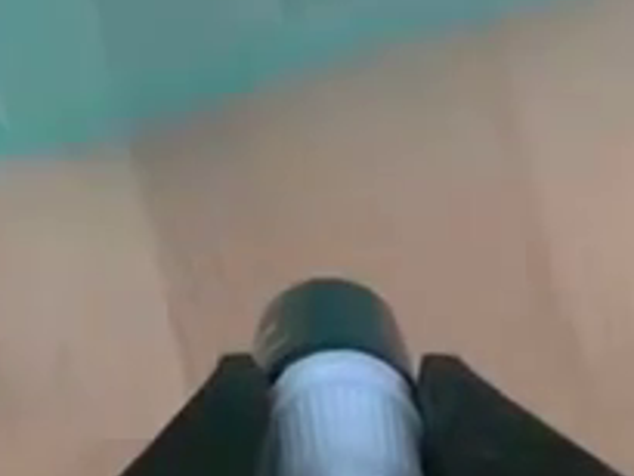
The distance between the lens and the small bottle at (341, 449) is 92 millimeters.
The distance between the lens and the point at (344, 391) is 98 millimeters.
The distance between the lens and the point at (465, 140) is 245 millimeters.
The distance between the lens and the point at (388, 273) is 248 millimeters.
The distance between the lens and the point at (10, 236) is 255 millimeters.
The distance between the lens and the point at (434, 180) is 246 millimeters.
